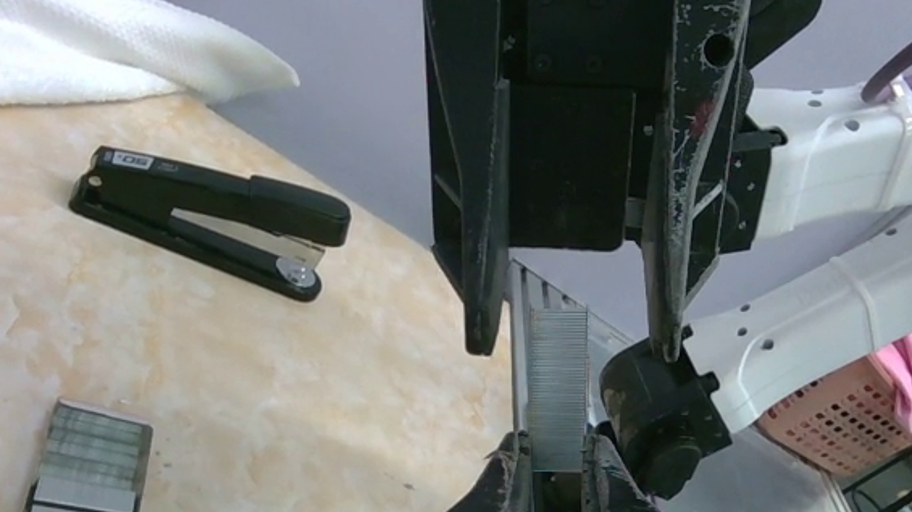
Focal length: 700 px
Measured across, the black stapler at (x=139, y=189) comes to 57 mm.
